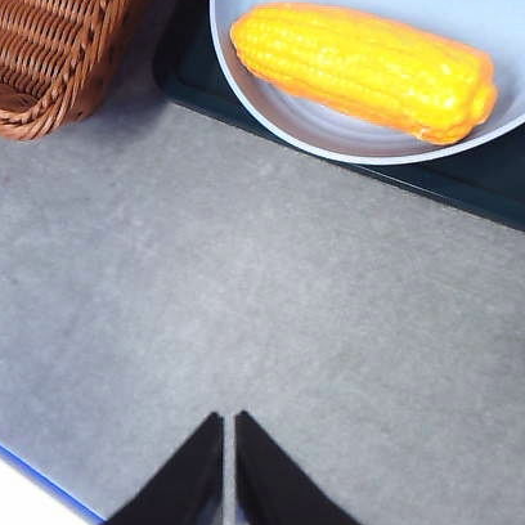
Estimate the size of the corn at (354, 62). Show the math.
Real size ~ 13.2 cm
Endpoints: (236, 23), (491, 108)
Apparent size = sqrt((491 - 236)**2 + (108 - 23)**2) = 269 px
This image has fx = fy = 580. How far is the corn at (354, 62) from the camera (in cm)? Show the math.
Depth = focal length * real size / apparent size = 580 * 13.2 / 269 = 28.5 cm
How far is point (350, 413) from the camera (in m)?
0.286
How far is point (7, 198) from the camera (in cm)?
37.8
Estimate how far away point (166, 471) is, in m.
0.093
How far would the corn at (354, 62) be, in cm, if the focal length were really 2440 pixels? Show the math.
Depth = focal length * real size / apparent size = 2440 * 13.2 / 269 = 119.7 cm
